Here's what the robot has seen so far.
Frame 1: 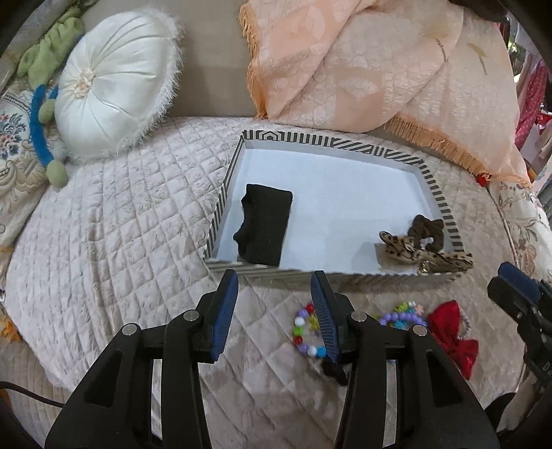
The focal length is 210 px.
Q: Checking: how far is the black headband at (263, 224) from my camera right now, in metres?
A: 0.209 metres
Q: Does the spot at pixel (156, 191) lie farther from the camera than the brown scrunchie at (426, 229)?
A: yes
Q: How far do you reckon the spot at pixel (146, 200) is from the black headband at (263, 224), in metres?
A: 0.194 metres
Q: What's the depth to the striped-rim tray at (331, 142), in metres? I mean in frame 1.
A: 0.317 metres
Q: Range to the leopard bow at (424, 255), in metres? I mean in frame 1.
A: 0.215 metres
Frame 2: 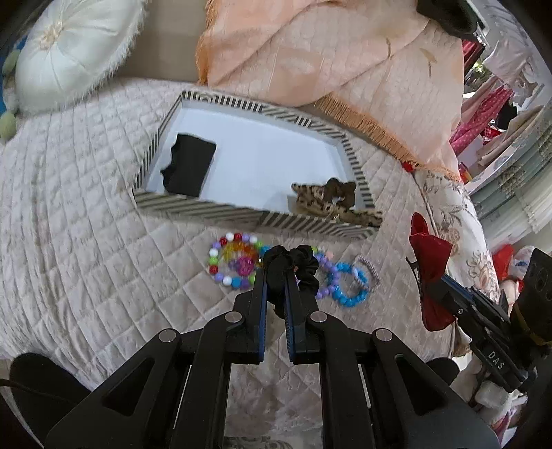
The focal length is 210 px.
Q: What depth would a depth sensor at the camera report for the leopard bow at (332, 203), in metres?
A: 0.298 metres
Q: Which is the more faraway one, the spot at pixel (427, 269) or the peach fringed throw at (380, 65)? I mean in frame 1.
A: the peach fringed throw at (380, 65)
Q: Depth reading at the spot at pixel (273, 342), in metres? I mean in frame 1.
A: 0.180 metres
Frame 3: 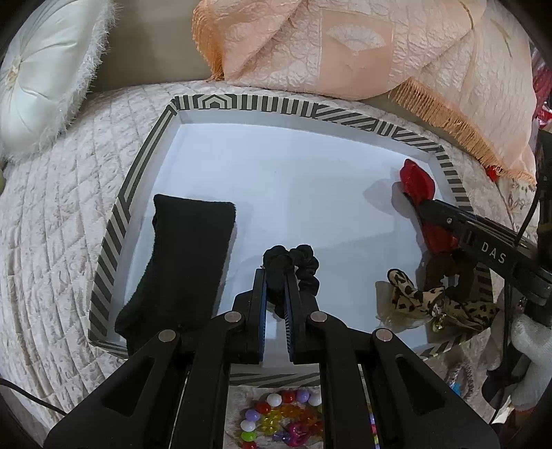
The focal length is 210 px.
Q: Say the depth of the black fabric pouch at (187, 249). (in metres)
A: 0.110 metres
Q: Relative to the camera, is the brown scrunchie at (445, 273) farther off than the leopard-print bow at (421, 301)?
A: yes
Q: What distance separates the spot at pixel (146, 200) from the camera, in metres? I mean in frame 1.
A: 0.276 metres
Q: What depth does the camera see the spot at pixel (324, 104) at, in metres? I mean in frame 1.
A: 0.365 metres
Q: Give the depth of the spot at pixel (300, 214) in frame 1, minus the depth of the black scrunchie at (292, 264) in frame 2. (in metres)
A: 0.141 metres
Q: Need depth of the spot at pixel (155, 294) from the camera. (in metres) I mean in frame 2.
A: 0.174 metres
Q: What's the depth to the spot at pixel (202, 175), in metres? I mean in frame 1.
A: 0.308 metres
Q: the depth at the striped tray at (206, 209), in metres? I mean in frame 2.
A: 0.218 metres
